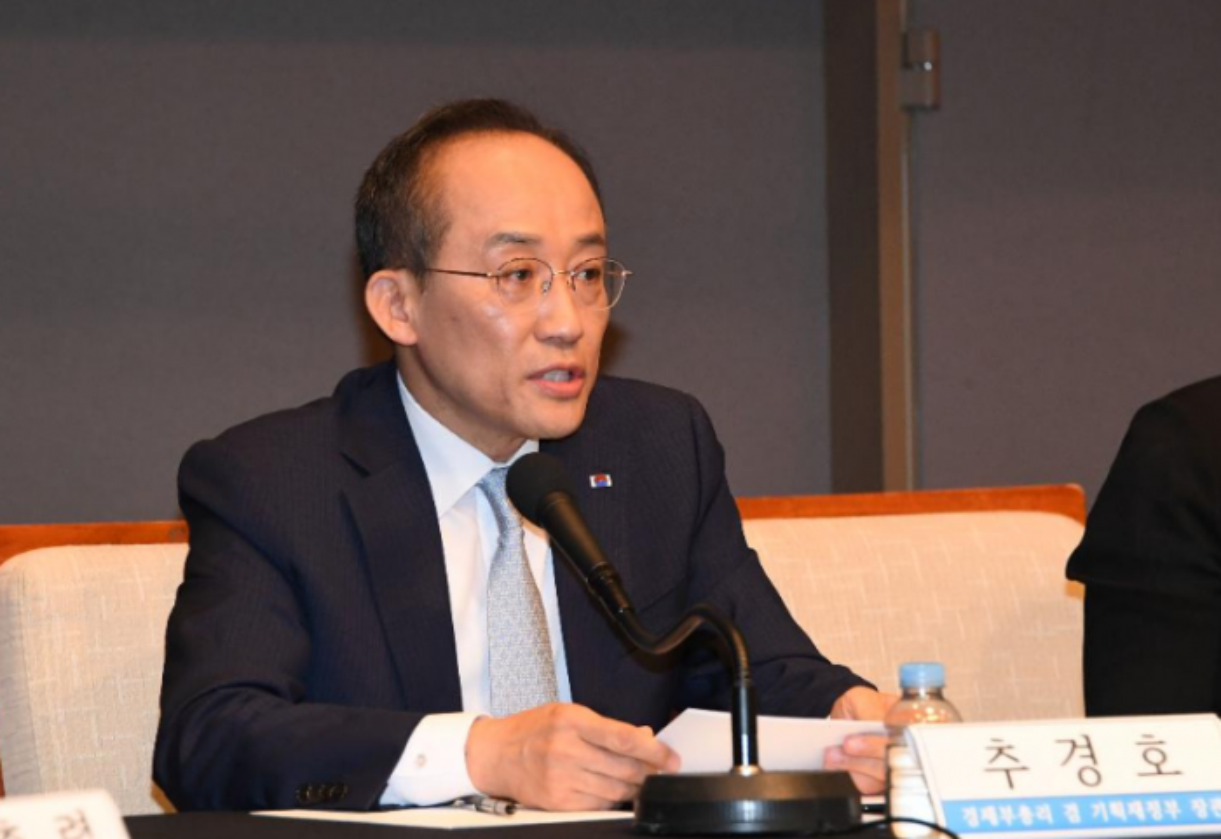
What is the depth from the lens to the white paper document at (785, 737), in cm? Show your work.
Opposite edges: (672, 720), (885, 734)
Real span across the view ~ 11.6 cm
Apparent span = sqrt((885 - 672)**2 + (734 - 720)**2) = 213 px
Focal length ~ 5560 px
Distance = focal length * real span / apparent span = 5560 * 11.6 / 213 = 302.8 cm
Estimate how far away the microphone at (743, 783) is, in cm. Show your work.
Opposite edges: (520, 456), (809, 834)
Real span across the view ~ 24.9 cm
Apparent span = sqrt((809 - 520)**2 + (834 - 456)**2) = 476 px
Distance = focal length * real span / apparent span = 5560 * 24.9 / 476 = 290.8 cm
